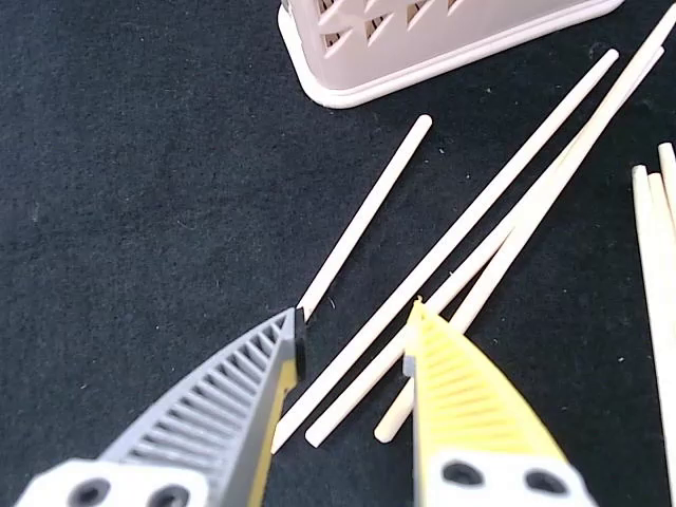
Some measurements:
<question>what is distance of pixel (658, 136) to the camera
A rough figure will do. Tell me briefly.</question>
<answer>It's 0.17m away.</answer>
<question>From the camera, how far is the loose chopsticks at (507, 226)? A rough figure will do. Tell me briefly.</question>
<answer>Depth: 0.17m.</answer>
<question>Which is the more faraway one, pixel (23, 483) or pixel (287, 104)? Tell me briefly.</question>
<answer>Pixel (287, 104), by depth.</answer>
